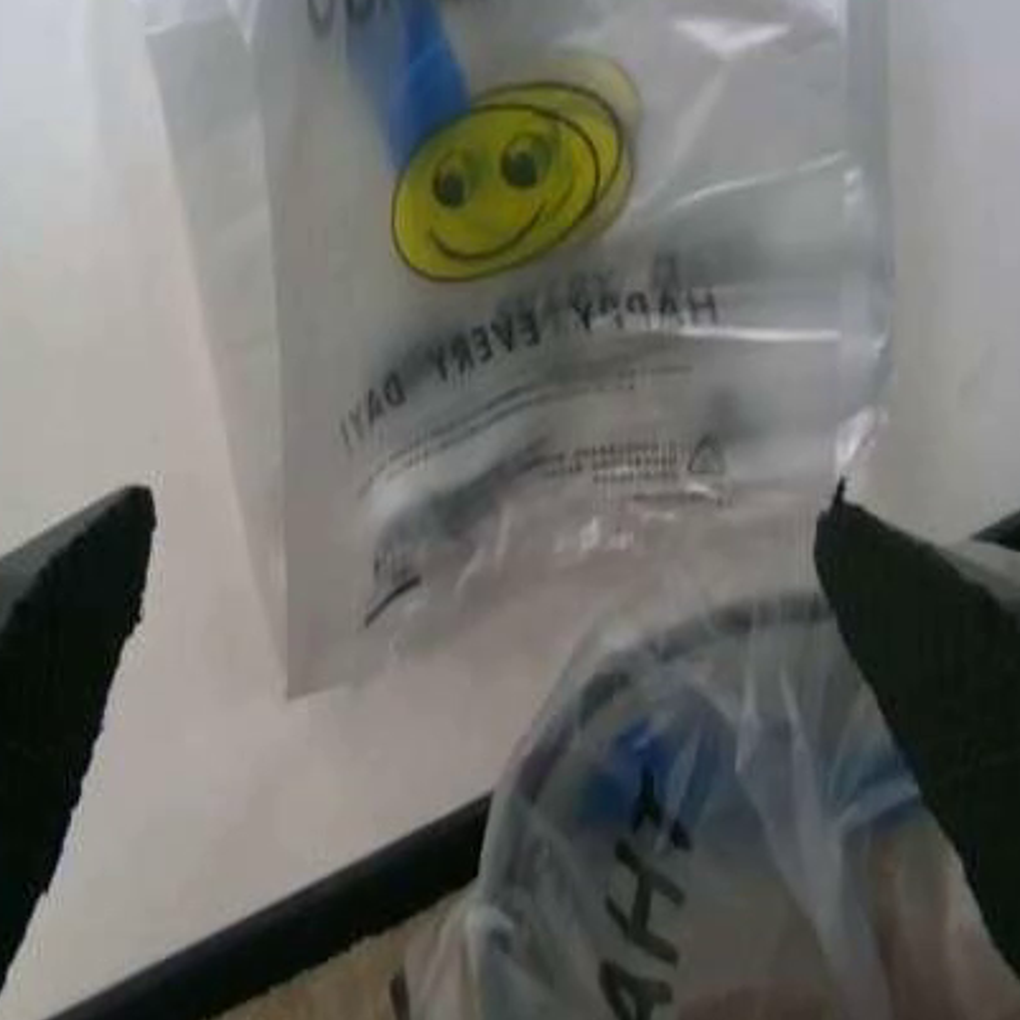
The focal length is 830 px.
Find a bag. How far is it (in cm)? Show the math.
Pixel: (530, 166)
Edge pixels: (202, 296), (889, 281)
Span in pixels = sqrt((889 - 202)^2 + (296 - 281)^2) = 687 px
Real span: about 32.0 cm
Depth = focal length * real span / span in pixels = 830 * 32.0 / 687 = 38.7 cm
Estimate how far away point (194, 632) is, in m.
0.457
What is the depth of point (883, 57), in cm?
36.0
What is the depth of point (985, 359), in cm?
51.9
